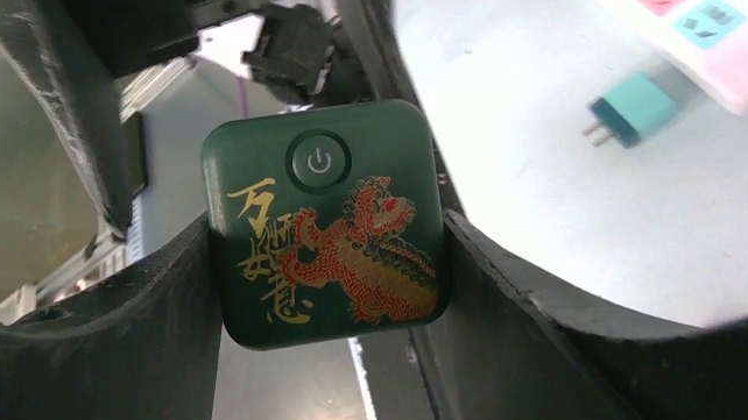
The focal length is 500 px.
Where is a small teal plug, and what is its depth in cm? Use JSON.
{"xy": [633, 109], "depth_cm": 37.2}
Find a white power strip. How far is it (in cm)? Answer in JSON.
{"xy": [735, 23], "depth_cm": 34.3}
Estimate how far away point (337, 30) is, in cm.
54.2
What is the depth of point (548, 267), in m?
0.405
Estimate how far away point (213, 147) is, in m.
0.117
